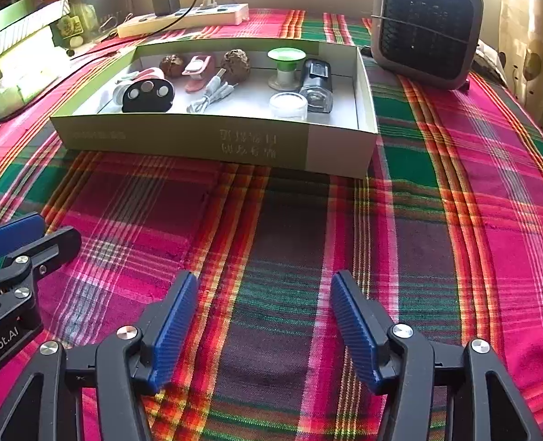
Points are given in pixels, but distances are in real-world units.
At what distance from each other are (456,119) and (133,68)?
33.9 centimetres

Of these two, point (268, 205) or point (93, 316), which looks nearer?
point (93, 316)

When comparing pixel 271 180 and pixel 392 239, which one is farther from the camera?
pixel 271 180

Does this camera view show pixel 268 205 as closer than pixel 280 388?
No

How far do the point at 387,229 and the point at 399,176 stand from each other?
0.044 meters

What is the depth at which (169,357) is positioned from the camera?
3.00 inches

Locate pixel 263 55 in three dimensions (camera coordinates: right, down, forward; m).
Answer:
(-0.007, -0.161, 0.241)

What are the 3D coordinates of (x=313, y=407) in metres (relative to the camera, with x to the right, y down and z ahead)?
(0.017, 0.075, 0.095)

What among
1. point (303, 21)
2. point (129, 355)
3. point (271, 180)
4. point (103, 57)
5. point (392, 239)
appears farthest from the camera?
point (303, 21)

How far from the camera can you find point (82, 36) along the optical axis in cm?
42.9

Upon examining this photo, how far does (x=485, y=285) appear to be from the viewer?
120mm

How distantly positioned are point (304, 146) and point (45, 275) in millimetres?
153

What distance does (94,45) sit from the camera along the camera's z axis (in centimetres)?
41.3

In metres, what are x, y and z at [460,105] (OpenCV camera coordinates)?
(0.199, -0.116, 0.228)

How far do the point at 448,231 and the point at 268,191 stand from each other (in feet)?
0.358

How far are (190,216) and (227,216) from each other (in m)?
0.021

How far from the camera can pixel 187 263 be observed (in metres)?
0.134

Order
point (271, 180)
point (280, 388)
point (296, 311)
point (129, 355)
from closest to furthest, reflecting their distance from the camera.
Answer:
point (129, 355)
point (280, 388)
point (296, 311)
point (271, 180)

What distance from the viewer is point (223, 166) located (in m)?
0.173

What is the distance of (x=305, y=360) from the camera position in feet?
0.351

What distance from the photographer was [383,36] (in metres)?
0.231

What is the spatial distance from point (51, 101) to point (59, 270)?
286 mm

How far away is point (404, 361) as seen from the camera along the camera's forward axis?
6.4cm
